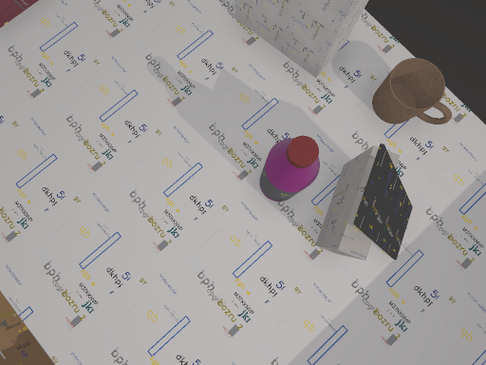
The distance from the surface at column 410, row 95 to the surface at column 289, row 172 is 32 cm.
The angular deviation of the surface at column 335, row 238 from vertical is 0°.
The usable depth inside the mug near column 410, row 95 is 6 cm.
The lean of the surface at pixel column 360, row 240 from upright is 90°.
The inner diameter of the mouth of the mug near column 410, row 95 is 8 cm.
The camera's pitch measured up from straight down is 9°.
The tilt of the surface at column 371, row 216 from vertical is 36°.
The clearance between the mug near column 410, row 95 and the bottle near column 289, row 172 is 16 cm.
